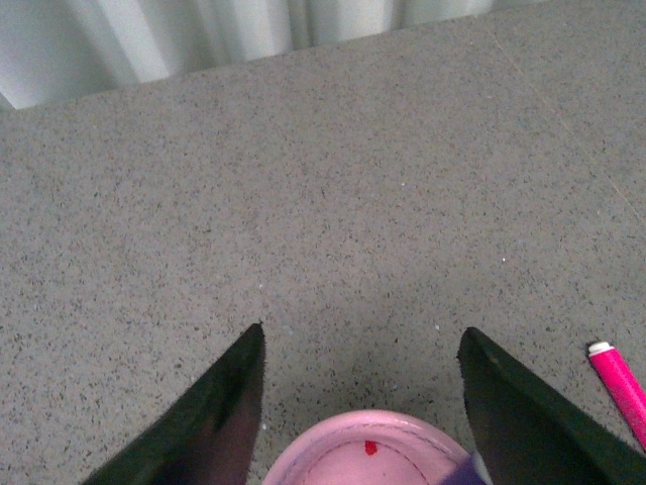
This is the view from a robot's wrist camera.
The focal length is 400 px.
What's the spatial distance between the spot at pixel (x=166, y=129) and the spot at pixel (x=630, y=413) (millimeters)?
roughly 413 millimetres

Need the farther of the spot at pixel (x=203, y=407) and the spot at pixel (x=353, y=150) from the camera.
It's the spot at pixel (x=353, y=150).

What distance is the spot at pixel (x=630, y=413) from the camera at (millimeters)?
It's 222 millimetres away.

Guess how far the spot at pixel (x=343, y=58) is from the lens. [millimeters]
Close to 433 millimetres.

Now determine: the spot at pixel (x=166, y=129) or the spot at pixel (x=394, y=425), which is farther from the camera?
The spot at pixel (x=166, y=129) lies farther out.

